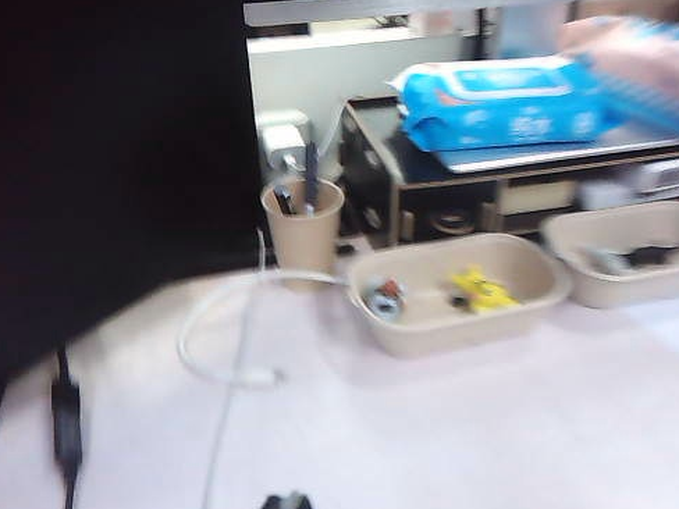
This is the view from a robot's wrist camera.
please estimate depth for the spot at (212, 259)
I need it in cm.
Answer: It's 64.8 cm away.
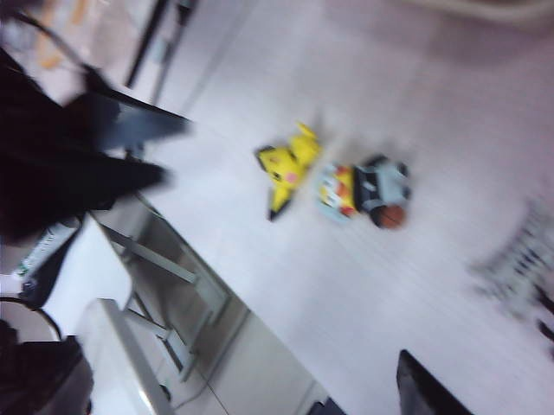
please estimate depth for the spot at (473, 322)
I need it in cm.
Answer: It's 21.3 cm away.
